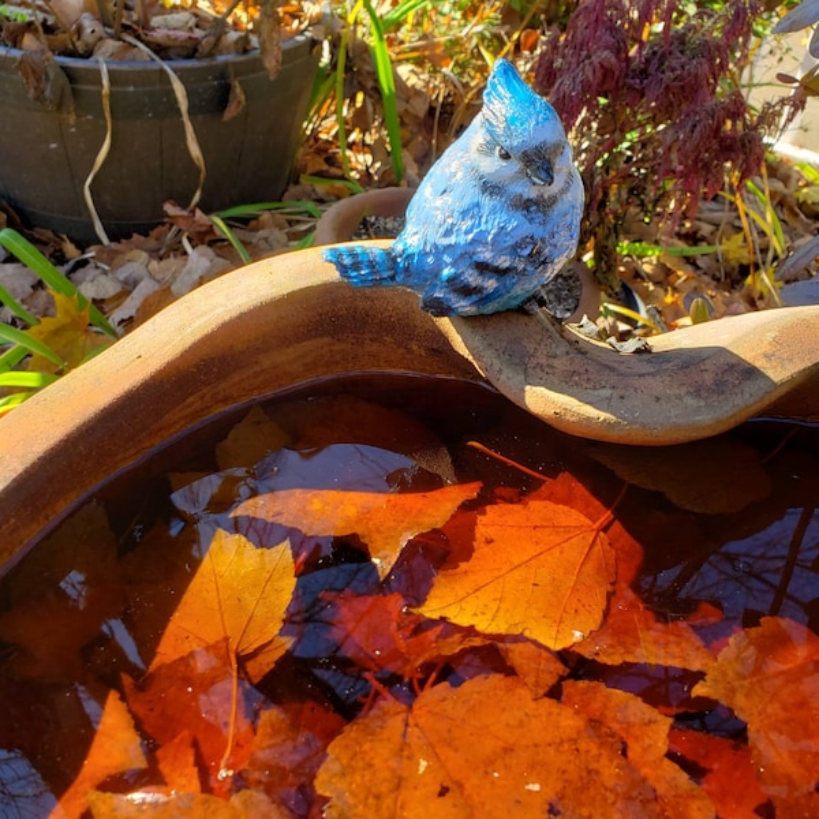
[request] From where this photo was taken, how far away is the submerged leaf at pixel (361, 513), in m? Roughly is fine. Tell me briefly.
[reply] The distance between the lens and the submerged leaf at pixel (361, 513) is 0.46 meters.
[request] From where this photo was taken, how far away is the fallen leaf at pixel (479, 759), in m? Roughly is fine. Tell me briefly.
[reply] The distance between the lens and the fallen leaf at pixel (479, 759) is 0.39 meters.
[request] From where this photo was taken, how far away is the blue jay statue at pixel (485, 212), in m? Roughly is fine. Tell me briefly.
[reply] The distance between the lens and the blue jay statue at pixel (485, 212) is 0.42 meters.
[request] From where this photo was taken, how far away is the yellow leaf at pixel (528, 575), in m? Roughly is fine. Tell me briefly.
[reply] The distance between the lens and the yellow leaf at pixel (528, 575) is 0.44 meters.
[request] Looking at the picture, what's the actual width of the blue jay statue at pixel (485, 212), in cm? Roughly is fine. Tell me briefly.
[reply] The width across the blue jay statue at pixel (485, 212) works out to 8 centimeters.
